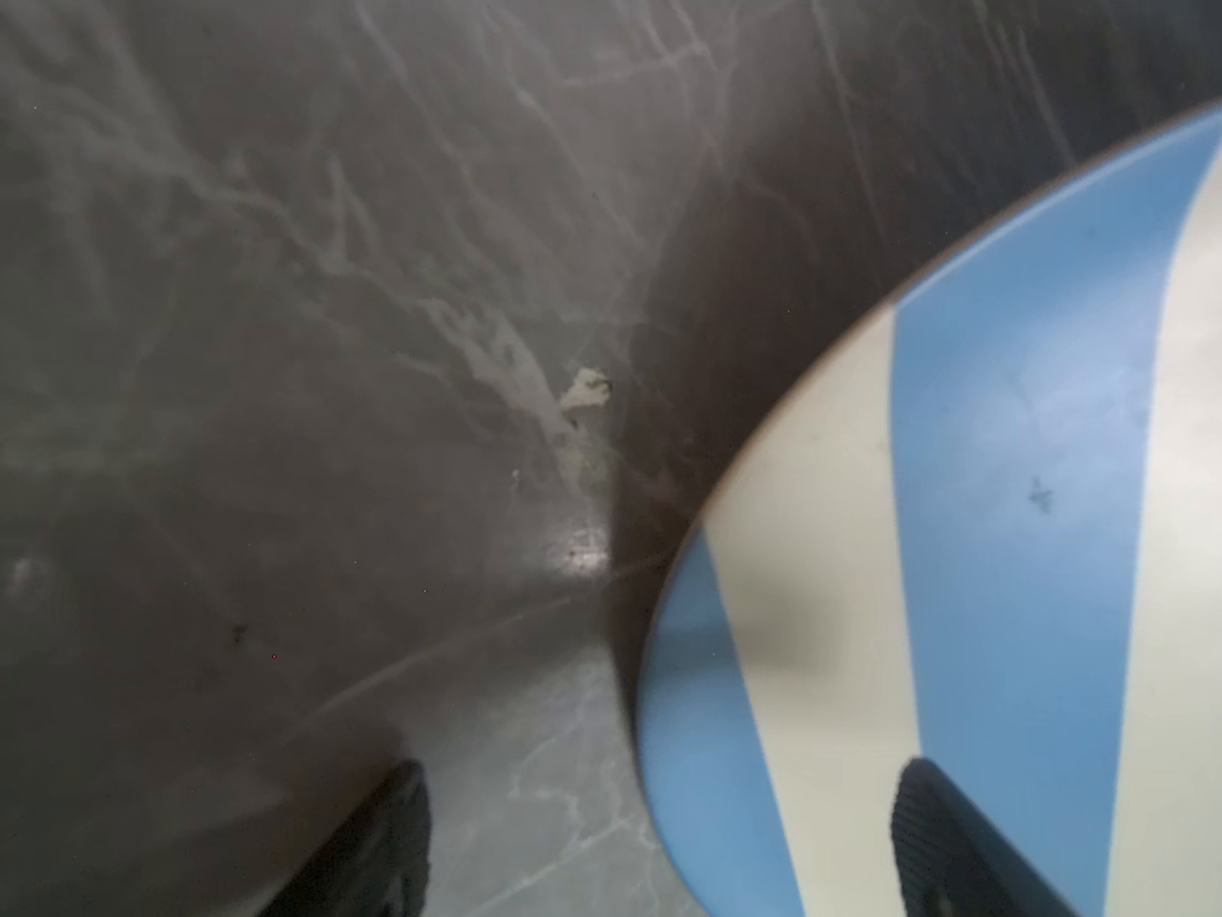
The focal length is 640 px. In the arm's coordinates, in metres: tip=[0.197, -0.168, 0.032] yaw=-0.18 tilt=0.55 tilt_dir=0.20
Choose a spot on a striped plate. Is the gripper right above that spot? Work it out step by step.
Striped plate: pixel (1177, 493)
Going straight down, the gripper lands at: (627, 732)
Error right in the image: about 0.074 m
Error up in the image: about 0.040 m
Image right, in the arm's axes = (cos(yaw), sin(yaw)) = (cos(-0.18), sin(-0.18)) = (0.984, -0.179)
Image up, in the arm's axes = (-sin(yaw), cos(yaw)) = (0.179, 0.984)
Move = error right * image right + error up * image up = 0.074 * (0.984, -0.179) + 0.040 * (0.179, 0.984) = (0.080, 0.026) m
Goal = tip + move = (0.197, -0.168) + (0.080, 0.026) = (0.277, -0.142) m
Length of the move = sqrt(0.080^2 + 0.026^2) = 0.084 m
Lined up (within 0.02 m)? 0.084 >= 0.02, so no
